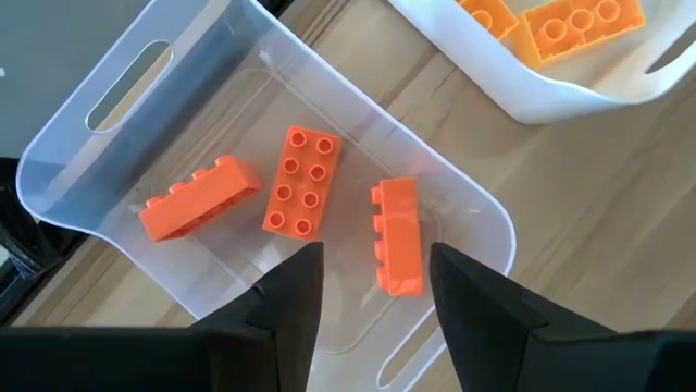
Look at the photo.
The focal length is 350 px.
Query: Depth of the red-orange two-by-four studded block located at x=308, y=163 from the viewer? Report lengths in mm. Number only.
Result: 204
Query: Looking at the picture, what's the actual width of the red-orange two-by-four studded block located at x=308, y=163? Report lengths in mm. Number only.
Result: 31
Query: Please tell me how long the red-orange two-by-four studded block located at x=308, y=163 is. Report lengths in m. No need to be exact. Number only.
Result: 0.06
